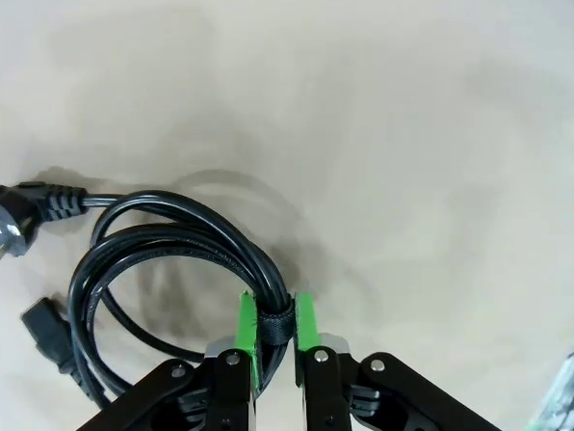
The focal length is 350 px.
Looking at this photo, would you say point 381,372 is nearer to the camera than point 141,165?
yes

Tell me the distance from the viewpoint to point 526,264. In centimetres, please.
16.9

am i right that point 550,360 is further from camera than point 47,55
yes

